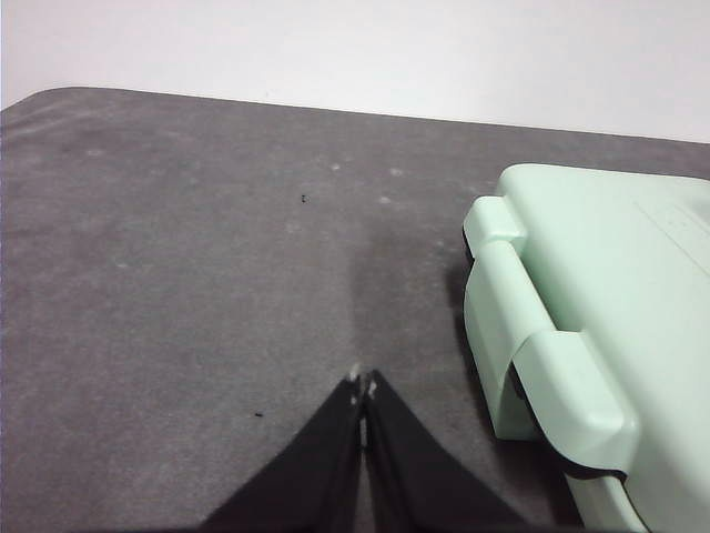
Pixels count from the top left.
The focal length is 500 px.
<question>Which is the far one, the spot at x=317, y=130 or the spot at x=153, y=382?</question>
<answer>the spot at x=317, y=130</answer>
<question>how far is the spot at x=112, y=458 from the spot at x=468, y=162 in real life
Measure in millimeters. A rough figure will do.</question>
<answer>approx. 462 millimeters</answer>
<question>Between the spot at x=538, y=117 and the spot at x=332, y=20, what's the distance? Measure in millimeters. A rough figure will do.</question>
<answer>approx. 310 millimeters</answer>
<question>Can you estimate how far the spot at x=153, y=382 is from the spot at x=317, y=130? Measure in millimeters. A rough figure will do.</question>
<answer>approx. 420 millimeters</answer>
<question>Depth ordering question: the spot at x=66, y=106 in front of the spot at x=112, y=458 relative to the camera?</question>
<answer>no</answer>
